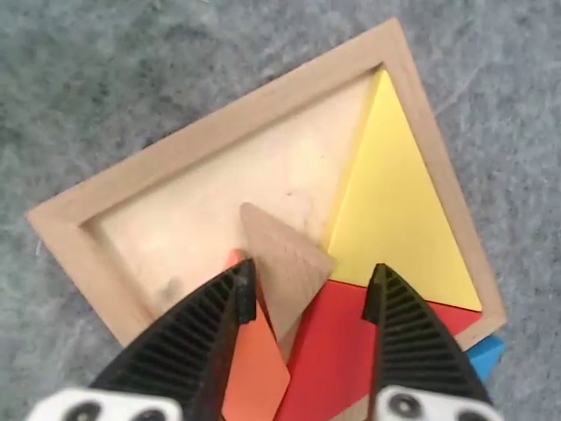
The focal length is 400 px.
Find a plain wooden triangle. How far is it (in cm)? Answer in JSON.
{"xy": [284, 260], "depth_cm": 13.9}
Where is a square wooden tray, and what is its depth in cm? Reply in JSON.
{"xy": [219, 132], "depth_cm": 12.9}
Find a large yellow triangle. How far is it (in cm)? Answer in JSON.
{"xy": [394, 219], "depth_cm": 15.0}
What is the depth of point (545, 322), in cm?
18.6
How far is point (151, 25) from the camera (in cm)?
11.9
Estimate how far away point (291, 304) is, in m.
0.142
